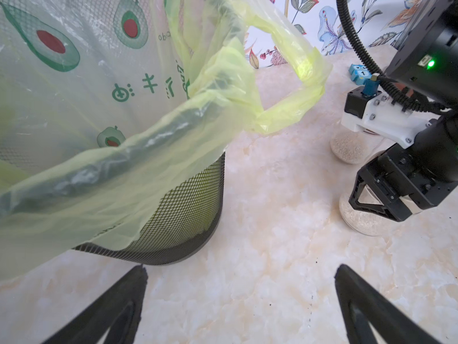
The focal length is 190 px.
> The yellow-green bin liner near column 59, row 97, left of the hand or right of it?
The answer is left.
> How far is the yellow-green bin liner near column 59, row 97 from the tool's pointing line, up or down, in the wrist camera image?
Offset is 57 millimeters up.
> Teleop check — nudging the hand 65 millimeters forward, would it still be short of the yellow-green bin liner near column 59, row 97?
Yes
